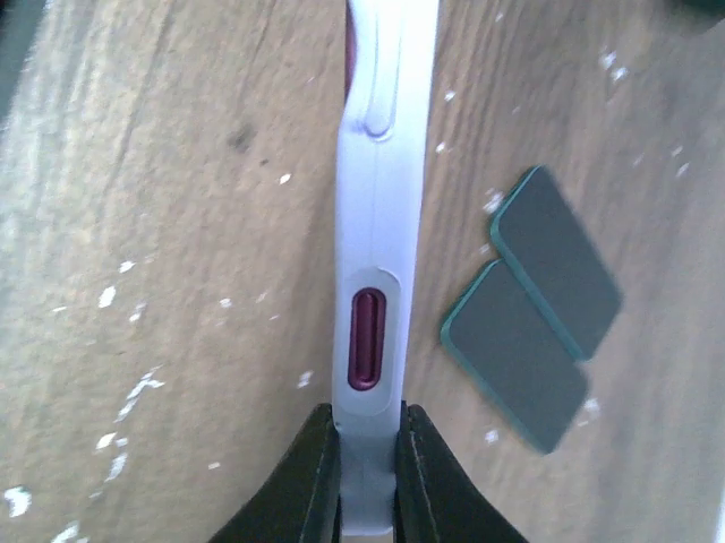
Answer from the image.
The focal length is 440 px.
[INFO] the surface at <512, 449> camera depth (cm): 32.1
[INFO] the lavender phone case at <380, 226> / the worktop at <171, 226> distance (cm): 16.6
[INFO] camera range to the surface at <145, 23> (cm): 19.2
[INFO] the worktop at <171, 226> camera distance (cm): 20.3
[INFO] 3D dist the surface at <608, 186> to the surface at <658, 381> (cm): 19.8
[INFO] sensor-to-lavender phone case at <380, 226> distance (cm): 6.4
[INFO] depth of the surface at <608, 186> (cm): 35.3
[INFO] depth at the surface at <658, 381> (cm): 40.9
